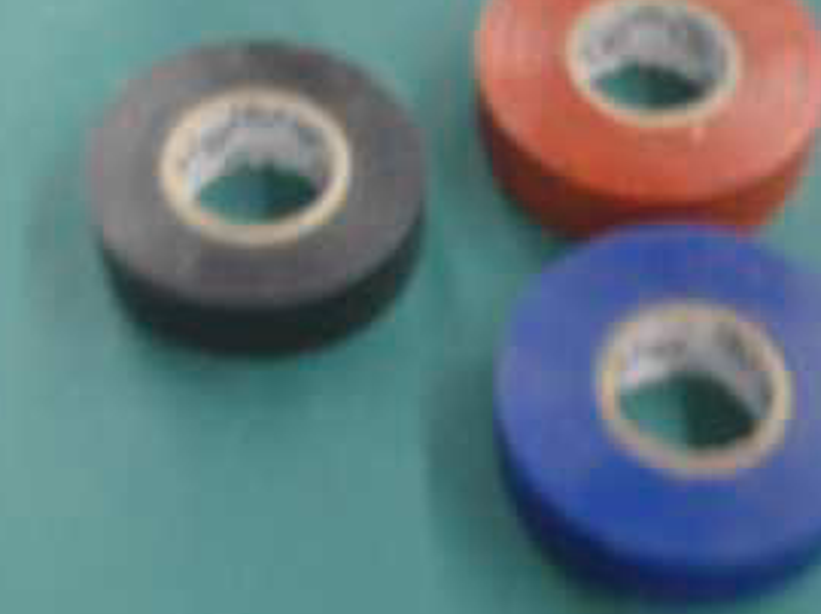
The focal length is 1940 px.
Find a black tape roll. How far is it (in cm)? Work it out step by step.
Pixel: (290, 281)
Edge pixels: (89, 196), (424, 196)
Apparent size = 424 - 89 = 335 px
Actual size ≈ 6.5 cm
Depth = focal length * actual size / apparent size = 1940 * 6.5 / 335 = 37.6 cm
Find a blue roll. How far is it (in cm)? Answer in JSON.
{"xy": [661, 521], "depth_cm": 35.1}
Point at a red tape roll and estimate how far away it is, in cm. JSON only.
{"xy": [661, 4], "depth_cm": 41.3}
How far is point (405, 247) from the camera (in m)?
0.38
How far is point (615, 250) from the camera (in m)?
0.38
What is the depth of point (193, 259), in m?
0.37
